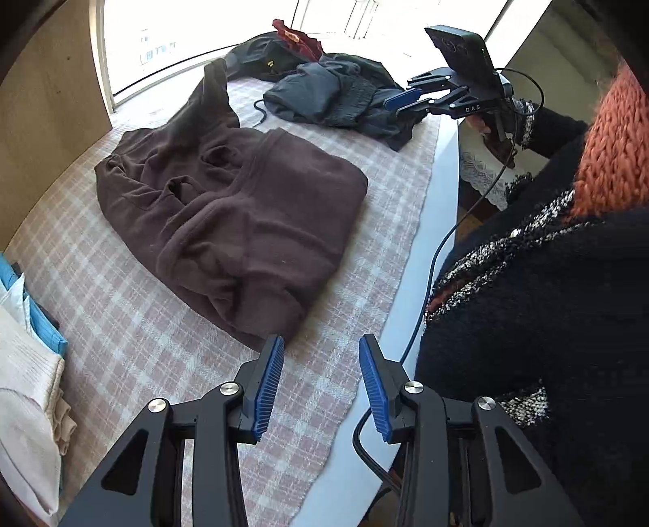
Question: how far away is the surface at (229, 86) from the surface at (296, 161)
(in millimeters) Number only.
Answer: 361

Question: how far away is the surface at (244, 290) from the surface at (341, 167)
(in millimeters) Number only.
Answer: 207

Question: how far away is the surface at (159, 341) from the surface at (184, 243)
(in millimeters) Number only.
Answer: 102

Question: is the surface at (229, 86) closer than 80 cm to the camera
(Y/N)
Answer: Y

